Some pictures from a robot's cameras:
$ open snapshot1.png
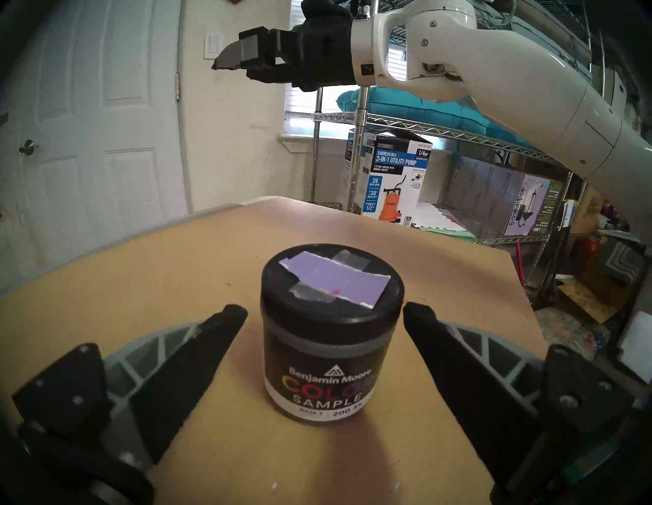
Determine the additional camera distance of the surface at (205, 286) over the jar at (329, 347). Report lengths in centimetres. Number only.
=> 12.9
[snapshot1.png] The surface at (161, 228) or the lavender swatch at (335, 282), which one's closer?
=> lavender swatch at (335, 282)
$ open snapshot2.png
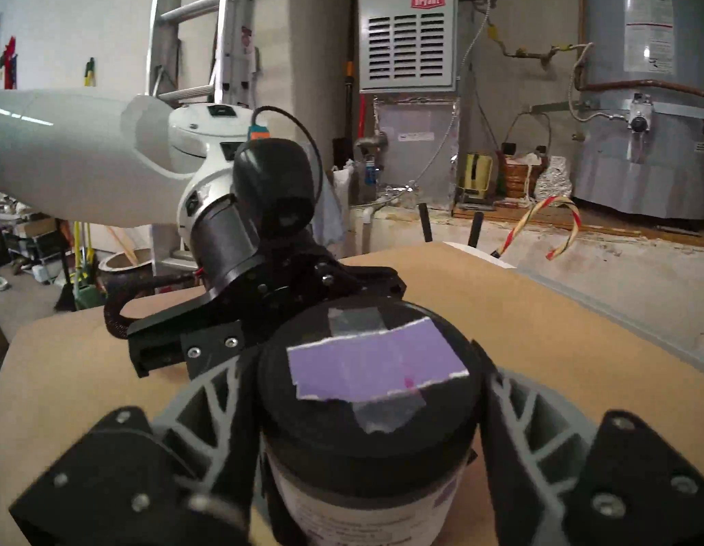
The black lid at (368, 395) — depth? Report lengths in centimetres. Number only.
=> 9.1
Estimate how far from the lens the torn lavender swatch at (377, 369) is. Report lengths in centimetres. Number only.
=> 9.9
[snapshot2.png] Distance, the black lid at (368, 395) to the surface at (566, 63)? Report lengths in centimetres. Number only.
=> 201.7
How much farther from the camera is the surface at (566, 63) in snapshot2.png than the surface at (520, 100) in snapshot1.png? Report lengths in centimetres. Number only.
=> 124.9
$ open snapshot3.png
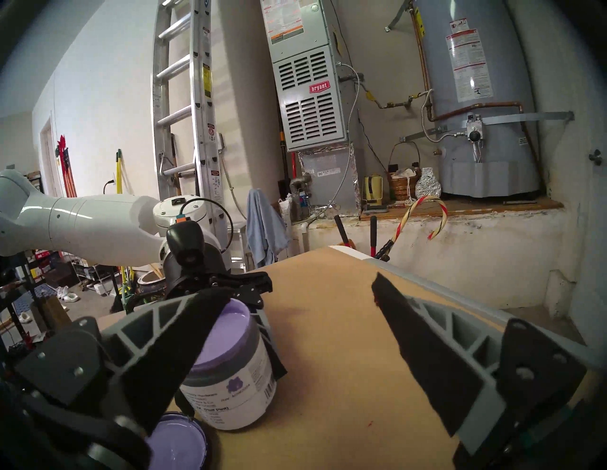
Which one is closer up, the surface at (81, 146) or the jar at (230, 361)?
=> jar at (230, 361)
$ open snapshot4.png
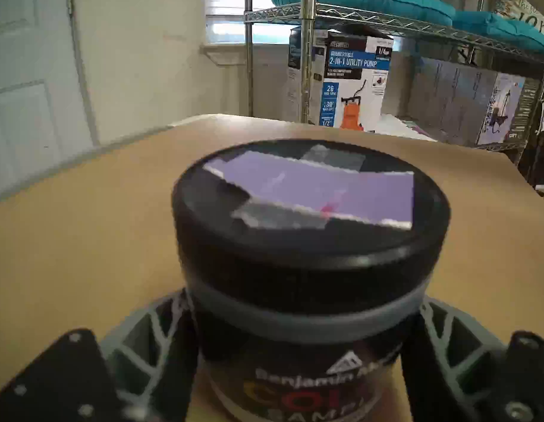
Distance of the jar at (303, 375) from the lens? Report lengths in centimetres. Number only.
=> 6.7
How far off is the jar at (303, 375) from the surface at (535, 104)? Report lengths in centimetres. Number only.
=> 158.4
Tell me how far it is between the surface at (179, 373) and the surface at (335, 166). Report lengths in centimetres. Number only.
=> 7.6
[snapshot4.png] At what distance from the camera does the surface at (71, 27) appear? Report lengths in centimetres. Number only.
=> 80.0
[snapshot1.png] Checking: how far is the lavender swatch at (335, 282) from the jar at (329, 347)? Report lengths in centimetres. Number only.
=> 3.0
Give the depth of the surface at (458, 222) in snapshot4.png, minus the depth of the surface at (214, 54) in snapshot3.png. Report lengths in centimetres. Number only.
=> -107.0
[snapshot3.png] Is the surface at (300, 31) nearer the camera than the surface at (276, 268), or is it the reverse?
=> surface at (276, 268)
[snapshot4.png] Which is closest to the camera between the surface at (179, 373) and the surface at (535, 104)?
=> surface at (179, 373)
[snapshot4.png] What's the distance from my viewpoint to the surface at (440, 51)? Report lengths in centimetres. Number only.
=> 124.5
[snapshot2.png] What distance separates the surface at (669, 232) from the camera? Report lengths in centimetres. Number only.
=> 103.3
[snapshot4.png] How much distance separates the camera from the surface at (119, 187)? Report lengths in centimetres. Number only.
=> 24.6
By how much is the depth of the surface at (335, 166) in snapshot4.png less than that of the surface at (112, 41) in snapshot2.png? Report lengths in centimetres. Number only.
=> 148.9
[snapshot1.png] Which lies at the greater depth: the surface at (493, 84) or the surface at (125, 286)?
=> surface at (125, 286)
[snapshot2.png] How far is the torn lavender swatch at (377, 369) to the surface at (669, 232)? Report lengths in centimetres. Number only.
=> 152.3
